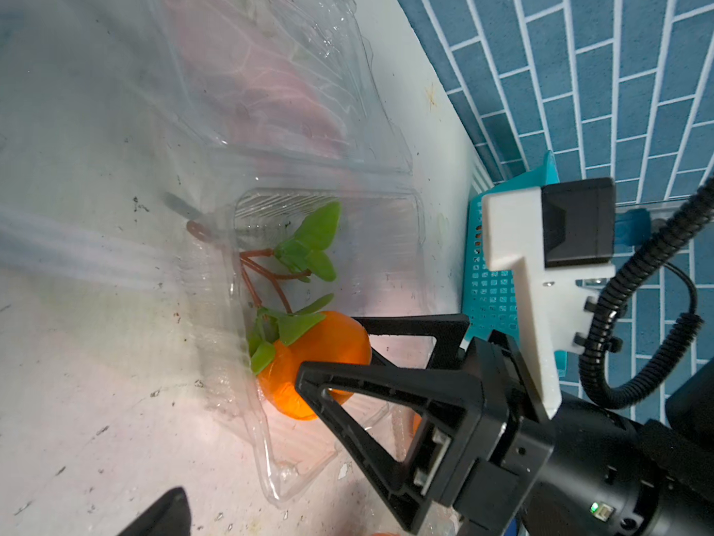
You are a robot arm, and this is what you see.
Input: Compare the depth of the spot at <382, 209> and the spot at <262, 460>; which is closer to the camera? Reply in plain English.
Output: The spot at <262, 460> sits closer.
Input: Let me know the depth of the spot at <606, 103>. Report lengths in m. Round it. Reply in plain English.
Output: 0.47 m, roughly.
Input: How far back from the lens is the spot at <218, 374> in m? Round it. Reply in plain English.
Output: Around 0.18 m.
